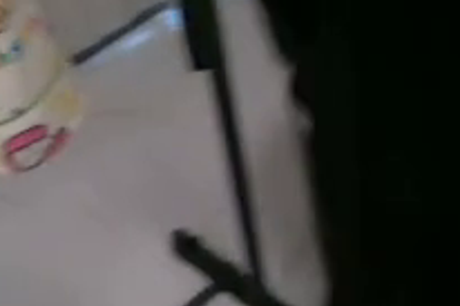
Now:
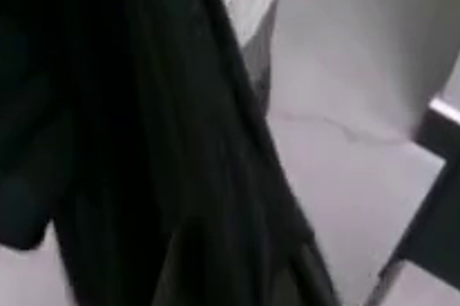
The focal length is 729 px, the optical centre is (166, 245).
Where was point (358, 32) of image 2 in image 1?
out of view
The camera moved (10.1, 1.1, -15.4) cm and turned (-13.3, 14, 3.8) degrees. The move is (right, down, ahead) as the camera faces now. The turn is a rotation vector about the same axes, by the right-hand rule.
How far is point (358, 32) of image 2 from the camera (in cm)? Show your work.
Match in image 1: out of view, so can't triangulate
Depth ≈ 133.5 cm
